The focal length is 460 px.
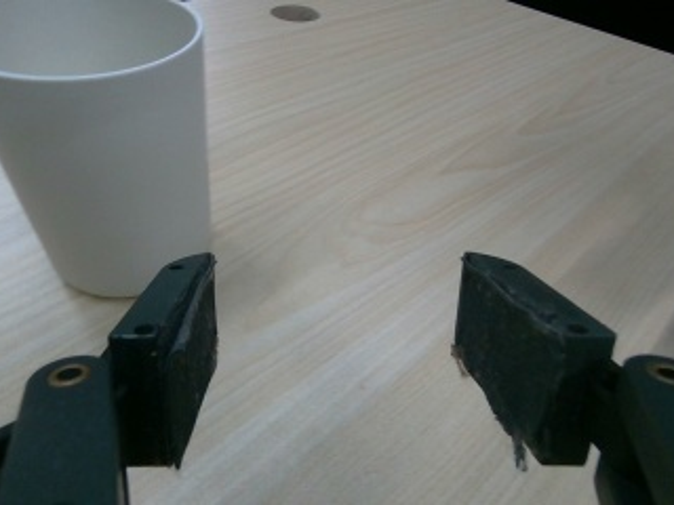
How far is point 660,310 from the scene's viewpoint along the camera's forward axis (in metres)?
0.22

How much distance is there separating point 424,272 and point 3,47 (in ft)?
0.61

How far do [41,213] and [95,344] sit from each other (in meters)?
0.05

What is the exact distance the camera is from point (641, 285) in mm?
229

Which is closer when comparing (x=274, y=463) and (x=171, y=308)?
(x=171, y=308)

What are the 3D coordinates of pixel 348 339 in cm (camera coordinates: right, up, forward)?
(0.4, -3.5, 18.5)

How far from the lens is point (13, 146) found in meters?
0.13

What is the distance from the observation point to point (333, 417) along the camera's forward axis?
16.1 centimetres

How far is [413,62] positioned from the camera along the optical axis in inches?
15.35

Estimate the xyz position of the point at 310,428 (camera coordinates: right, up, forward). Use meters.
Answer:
(-0.009, -0.061, 0.157)

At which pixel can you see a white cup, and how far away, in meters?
(91, 135), 0.125 meters

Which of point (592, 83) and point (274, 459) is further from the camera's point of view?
point (592, 83)

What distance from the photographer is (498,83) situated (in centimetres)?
37.7

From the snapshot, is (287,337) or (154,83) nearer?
(154,83)

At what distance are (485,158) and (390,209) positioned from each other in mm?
86

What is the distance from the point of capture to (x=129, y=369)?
67 mm

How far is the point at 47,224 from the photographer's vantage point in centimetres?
15.2

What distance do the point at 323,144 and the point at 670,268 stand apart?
0.642 ft
